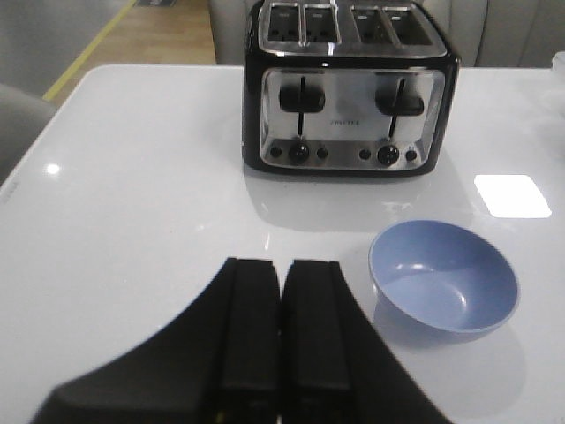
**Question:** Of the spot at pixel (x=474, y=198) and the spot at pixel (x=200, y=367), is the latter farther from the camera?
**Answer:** No

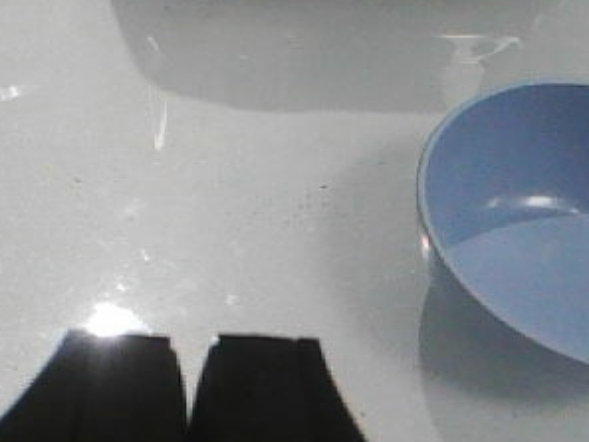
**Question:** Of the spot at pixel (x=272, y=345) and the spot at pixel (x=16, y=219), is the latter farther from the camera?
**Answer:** Yes

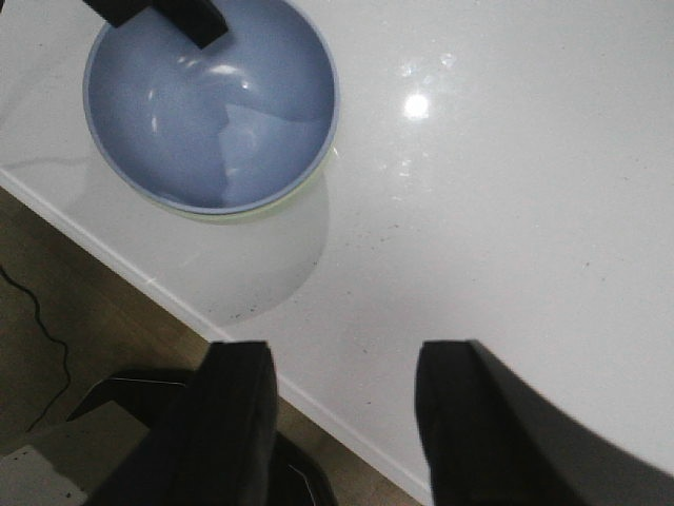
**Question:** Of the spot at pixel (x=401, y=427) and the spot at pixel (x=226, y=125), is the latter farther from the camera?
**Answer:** Yes

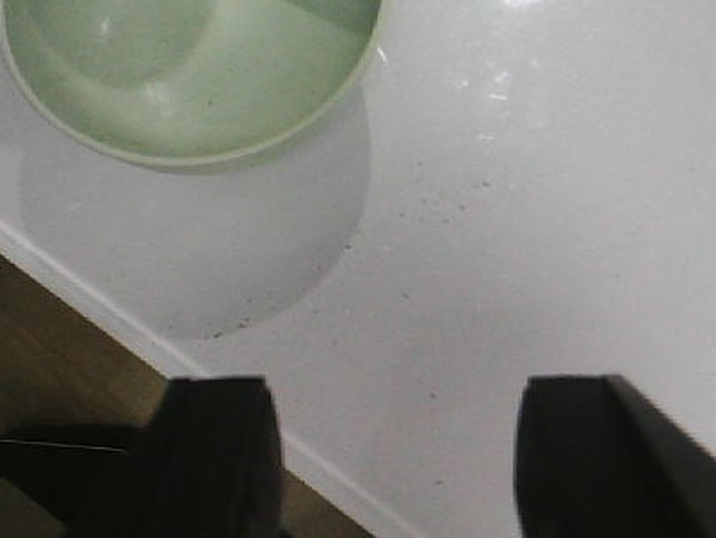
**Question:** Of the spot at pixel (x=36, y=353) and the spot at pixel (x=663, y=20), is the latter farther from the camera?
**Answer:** No

